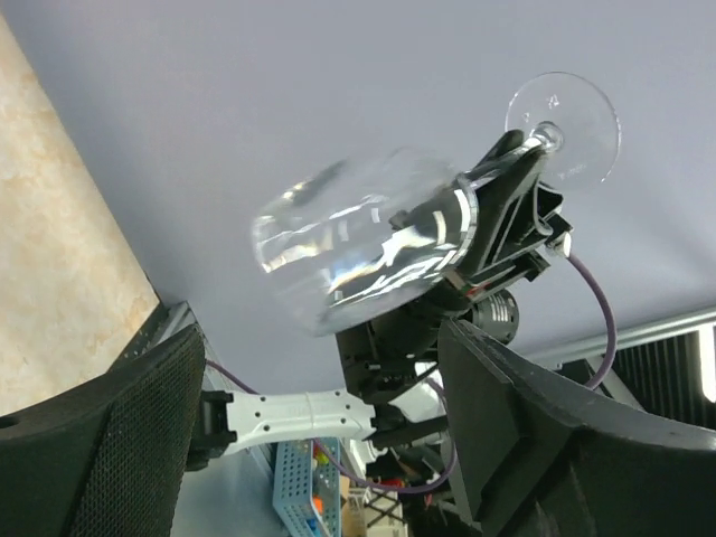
Input: Estimate how far from the lens point (107,503) is. (in cm) Digits only.
Output: 7.8
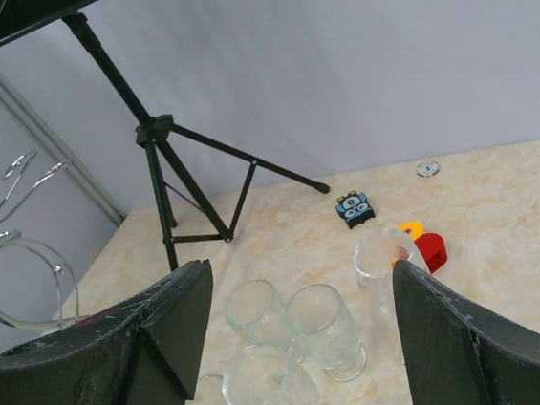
Input: Estimate how far from the lens point (354,374) is. (in cm) Digits only.
Output: 48.0
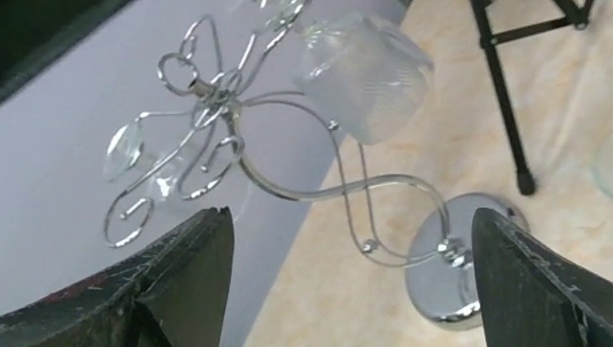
Input: Estimate how far from the lens point (212,28) is. (in cm) Digits only.
Output: 85.3
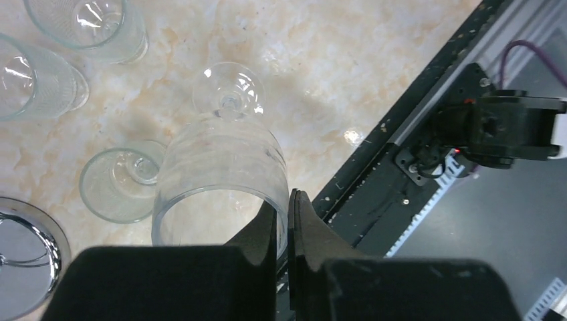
Input: Estimate how far from the lens point (128,172) is. (in cm) Digits only.
Output: 34.9
